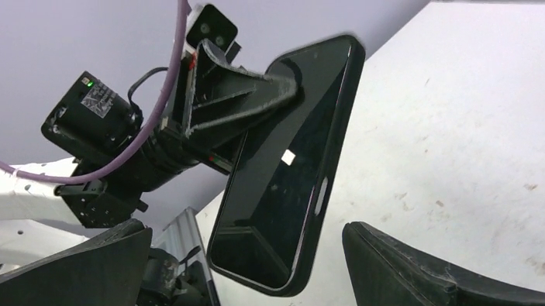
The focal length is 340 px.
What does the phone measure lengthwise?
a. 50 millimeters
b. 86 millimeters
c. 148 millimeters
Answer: c.
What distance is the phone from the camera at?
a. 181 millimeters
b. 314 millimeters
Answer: a.
